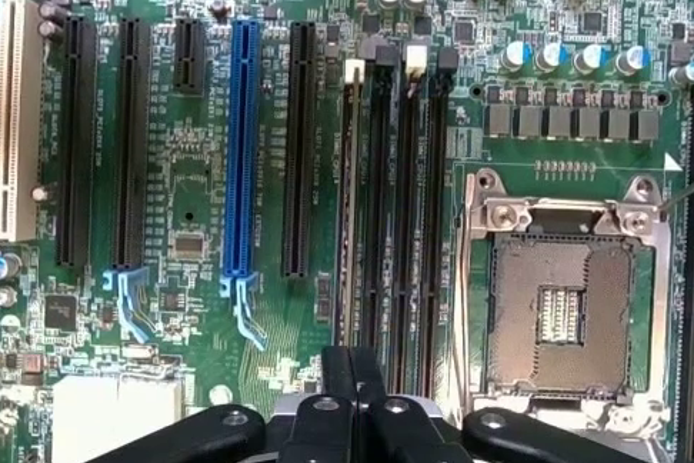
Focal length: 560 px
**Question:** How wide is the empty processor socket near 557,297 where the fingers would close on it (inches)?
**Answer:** About 1.9 in.

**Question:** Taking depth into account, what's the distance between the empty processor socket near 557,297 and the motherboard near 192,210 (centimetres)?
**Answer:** About 13.6 cm.

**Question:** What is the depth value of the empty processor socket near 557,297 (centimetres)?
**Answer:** About 20.0 cm.

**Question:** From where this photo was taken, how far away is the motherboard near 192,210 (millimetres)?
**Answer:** About 207 mm.

